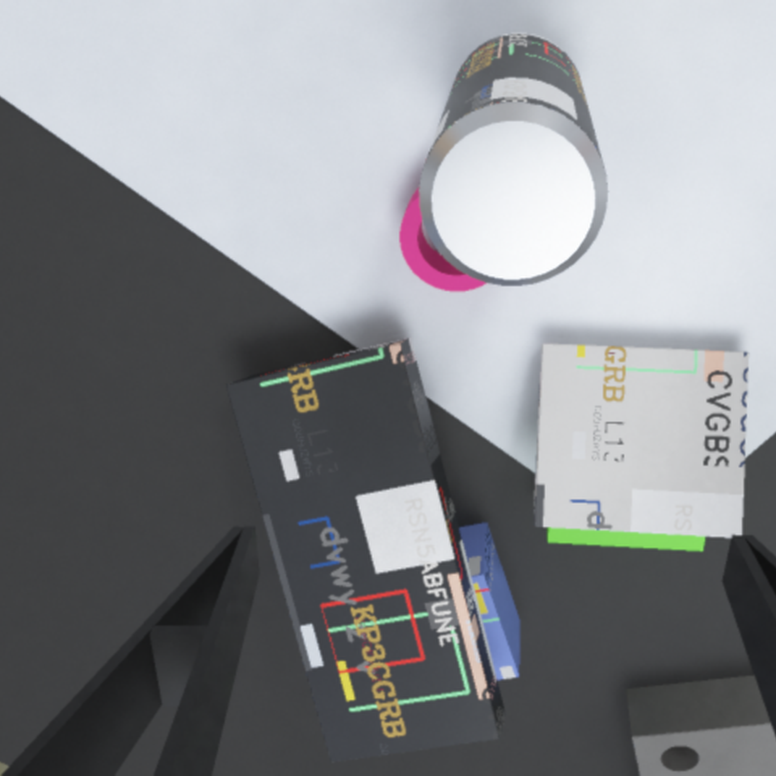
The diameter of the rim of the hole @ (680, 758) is 0.8 inches.
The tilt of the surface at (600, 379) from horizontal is 30 degrees.
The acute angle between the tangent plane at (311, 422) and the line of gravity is 70 degrees.
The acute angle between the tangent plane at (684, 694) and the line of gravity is 0 degrees.
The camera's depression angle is 60 degrees.
